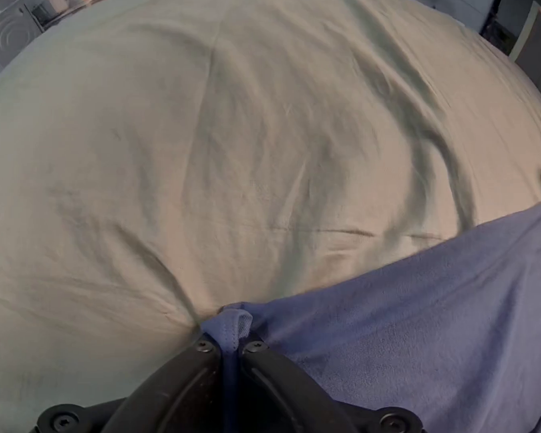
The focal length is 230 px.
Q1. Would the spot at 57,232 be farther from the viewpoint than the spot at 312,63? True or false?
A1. false

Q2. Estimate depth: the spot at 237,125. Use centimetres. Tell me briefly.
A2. About 13.9 centimetres from the camera.

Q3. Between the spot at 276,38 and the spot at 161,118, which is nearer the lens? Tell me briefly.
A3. The spot at 161,118, by the look of it.

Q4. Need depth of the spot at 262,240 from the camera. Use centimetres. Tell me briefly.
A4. It's 12.4 centimetres away.

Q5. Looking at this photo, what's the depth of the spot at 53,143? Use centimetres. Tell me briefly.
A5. 11.7 centimetres.

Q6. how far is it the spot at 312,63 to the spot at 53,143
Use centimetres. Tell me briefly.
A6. ~22.0 centimetres

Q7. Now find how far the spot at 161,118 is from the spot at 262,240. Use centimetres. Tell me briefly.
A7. Roughly 10.3 centimetres.

